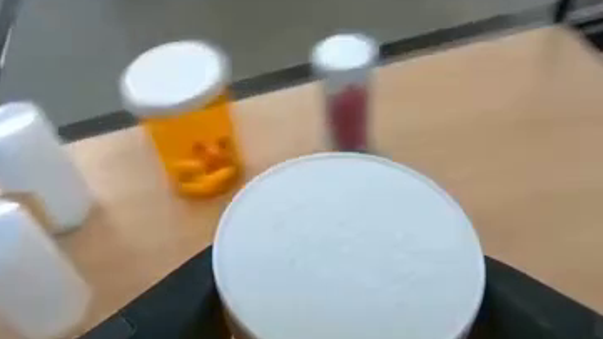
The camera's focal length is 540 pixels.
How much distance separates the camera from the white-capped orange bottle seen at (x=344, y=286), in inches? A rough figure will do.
3in
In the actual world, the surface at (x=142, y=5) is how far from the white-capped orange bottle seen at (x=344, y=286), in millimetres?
2250mm
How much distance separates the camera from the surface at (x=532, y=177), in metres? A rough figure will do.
0.26m
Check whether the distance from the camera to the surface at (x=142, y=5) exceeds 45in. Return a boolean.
true
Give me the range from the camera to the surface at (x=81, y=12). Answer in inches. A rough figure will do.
85in
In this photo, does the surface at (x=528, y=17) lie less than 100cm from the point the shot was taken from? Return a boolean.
false
